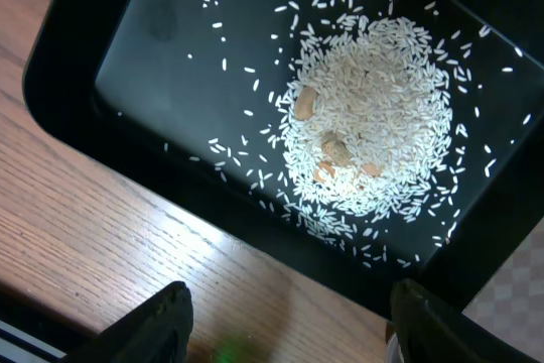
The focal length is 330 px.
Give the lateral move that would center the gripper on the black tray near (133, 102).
9.5 cm to the left
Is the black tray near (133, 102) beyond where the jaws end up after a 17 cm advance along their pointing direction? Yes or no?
no
